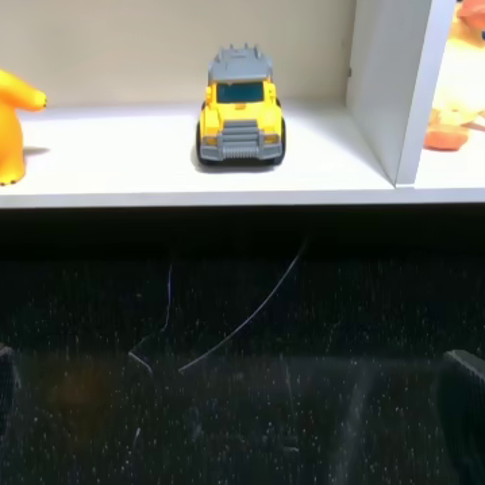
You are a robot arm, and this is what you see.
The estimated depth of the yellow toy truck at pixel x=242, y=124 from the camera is 12.1 in.
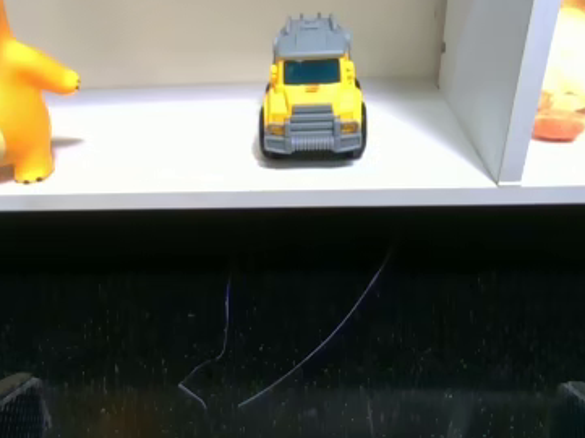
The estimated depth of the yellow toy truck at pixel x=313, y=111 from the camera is 12.1 in.
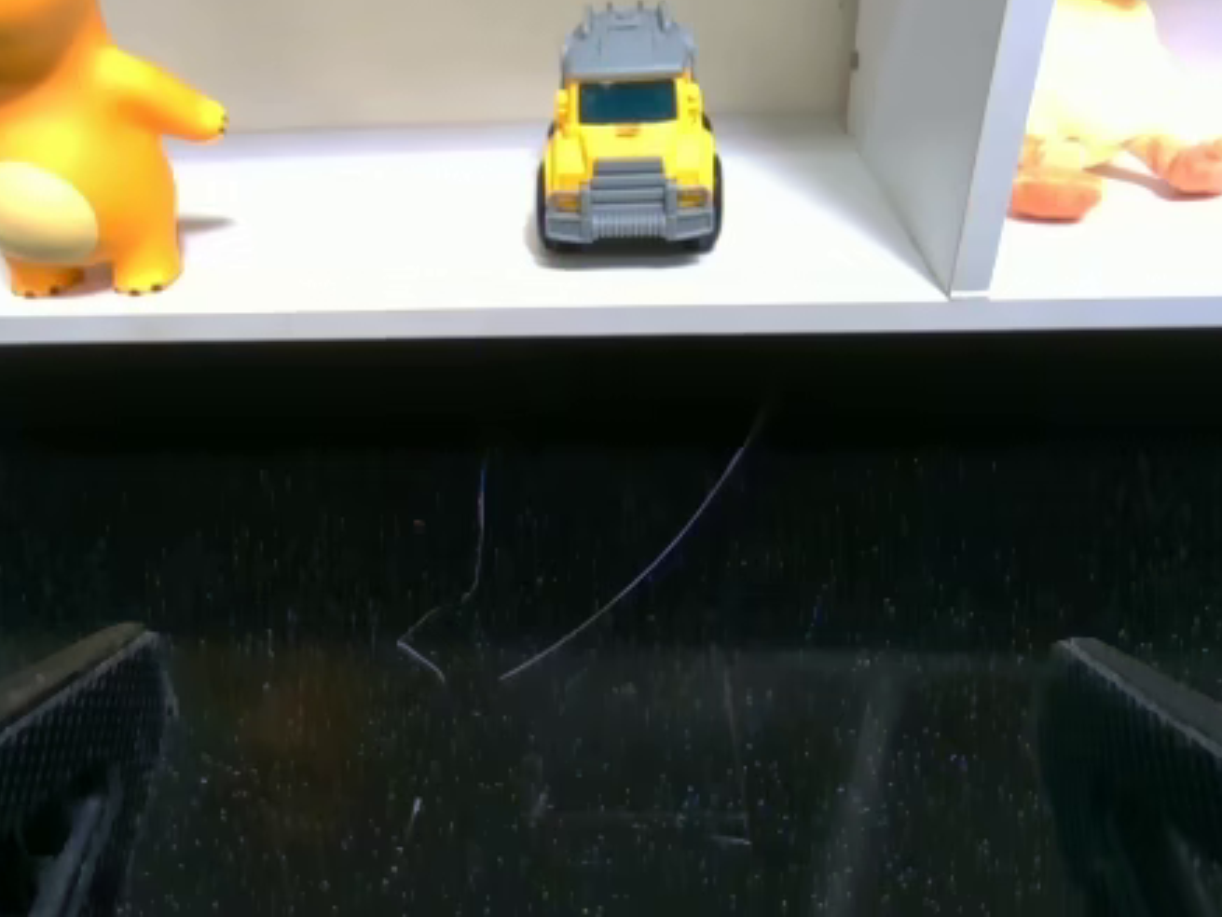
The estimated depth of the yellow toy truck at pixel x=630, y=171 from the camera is 12.1 in.
